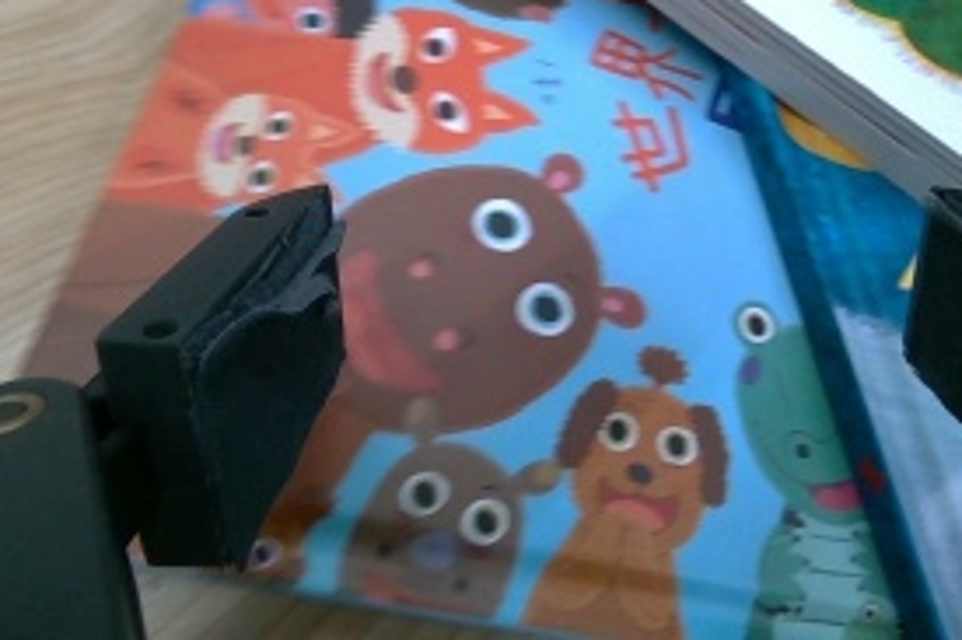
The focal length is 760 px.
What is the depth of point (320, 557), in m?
0.102
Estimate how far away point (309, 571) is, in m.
0.101
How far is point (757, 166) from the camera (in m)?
0.144
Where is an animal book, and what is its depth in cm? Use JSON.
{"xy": [578, 473], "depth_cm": 11.5}
